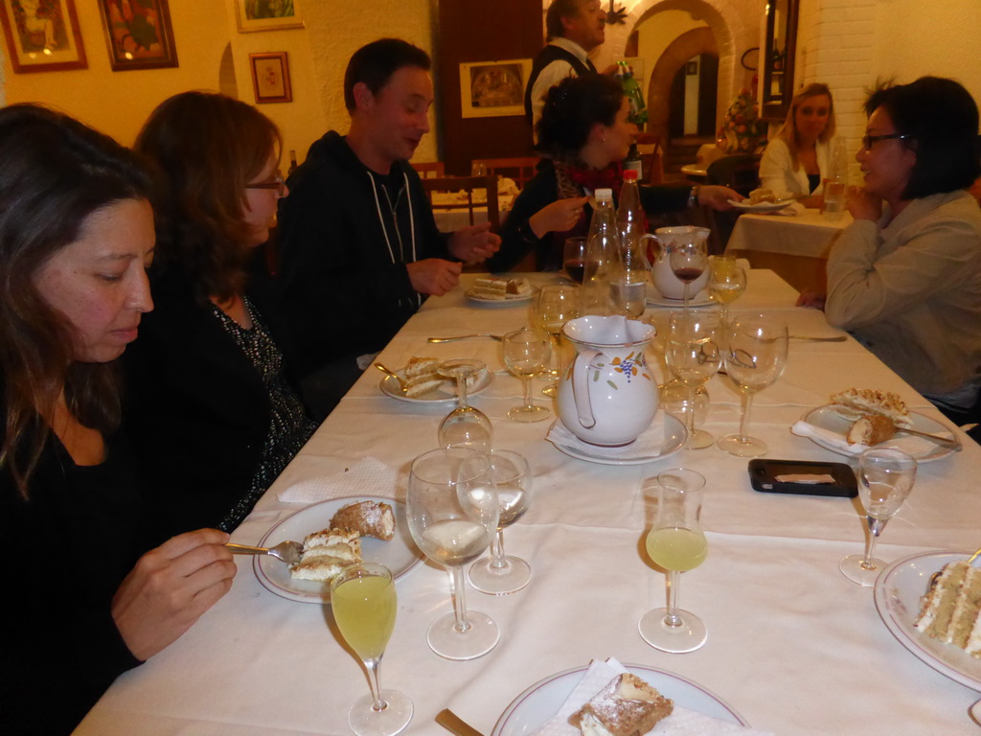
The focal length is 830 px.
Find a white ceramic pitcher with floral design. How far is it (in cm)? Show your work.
Location: (607, 380)
Edge pixels: (606, 446), (609, 316)
Apparent span = √((609 - 606)² + (446 - 316)²) = 130 px
Actual span ≈ 15.3 cm
Depth = focal length × actual span / apparent span = 830 × 15.3 / 130 = 97.7 cm
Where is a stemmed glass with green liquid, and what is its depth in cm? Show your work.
Location: (676, 559)
Edge pixels: (670, 653), (682, 468)
Apparent span = √((682 - 670)² + (653 - 468)²) = 185 px
Actual span ≈ 16.5 cm
Depth = focal length × actual span / apparent span = 830 × 16.5 / 185 = 74.0 cm
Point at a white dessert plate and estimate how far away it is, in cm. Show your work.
Location: (317, 521)
Edge pixels: (252, 566), (407, 533)
Apparent span = √((407 - 252)² + (566 - 533)²) = 158 px
Actual span ≈ 16.2 cm
Depth = focal length × actual span / apparent span = 830 × 16.2 / 158 = 85.1 cm
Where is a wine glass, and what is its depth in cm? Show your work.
Location: (455, 538)
Edge pixels: (447, 448), (463, 657)
Apparent span = √((463 - 447)² + (657 - 448)²) = 210 px
Actual span ≈ 18.7 cm
Depth = focal length × actual span / apparent span = 830 × 18.7 / 210 = 73.9 cm
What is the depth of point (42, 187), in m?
0.87
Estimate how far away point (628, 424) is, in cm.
97.4
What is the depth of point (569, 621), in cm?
74.1
